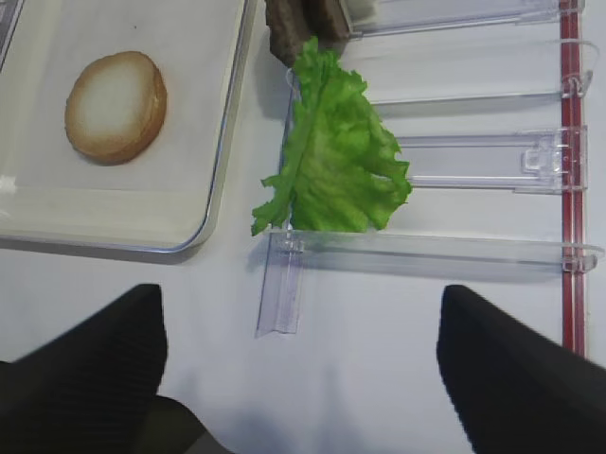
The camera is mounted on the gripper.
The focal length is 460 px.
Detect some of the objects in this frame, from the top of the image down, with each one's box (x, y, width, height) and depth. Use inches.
- clear plastic divider rack: [258, 0, 346, 354], 11.7 in
- white tray: [0, 0, 255, 253], 14.1 in
- green lettuce leaf: [252, 38, 160, 198], 10.1 in

